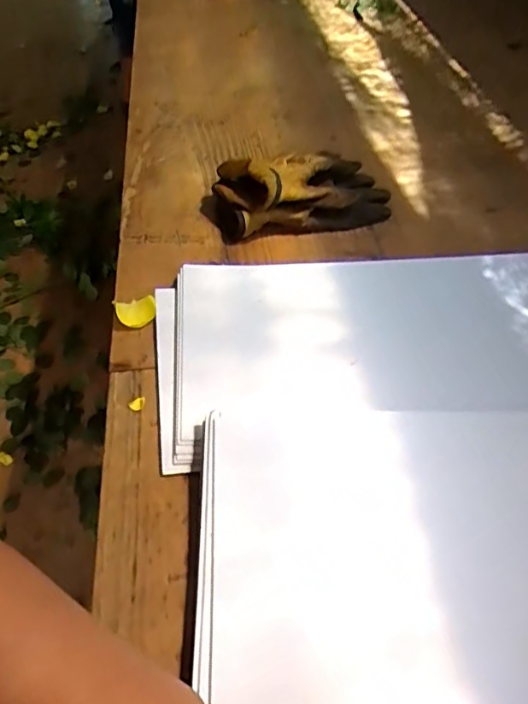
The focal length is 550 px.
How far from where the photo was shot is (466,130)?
0.81 m

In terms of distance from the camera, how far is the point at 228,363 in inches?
19.09

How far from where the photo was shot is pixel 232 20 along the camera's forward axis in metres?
0.98

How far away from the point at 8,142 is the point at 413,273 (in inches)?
100.95

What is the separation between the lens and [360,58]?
0.93 metres

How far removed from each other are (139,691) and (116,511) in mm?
211

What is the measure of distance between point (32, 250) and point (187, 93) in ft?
4.53

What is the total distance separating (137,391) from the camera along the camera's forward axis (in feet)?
1.60

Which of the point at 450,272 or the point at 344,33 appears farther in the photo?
the point at 344,33

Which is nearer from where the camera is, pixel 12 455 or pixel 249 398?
pixel 249 398

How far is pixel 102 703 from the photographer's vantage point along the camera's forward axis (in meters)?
0.21

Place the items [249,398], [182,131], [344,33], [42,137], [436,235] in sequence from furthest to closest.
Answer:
1. [42,137]
2. [344,33]
3. [182,131]
4. [436,235]
5. [249,398]

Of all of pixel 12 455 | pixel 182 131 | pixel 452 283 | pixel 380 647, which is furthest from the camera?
pixel 12 455

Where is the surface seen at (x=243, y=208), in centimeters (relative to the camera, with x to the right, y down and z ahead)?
(-2.2, -16.1, 61.6)

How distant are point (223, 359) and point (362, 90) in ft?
1.93

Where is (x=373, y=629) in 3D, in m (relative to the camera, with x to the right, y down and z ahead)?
(0.069, 0.174, 0.346)

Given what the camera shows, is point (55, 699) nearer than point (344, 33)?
Yes

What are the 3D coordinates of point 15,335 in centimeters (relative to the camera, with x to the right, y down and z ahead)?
(-77.6, -5.2, 172.4)

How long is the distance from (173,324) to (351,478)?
22.6cm

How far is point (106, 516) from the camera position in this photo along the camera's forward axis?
41.6 cm

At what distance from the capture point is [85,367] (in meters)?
1.60

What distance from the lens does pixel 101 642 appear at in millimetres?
231

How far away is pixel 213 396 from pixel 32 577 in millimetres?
238
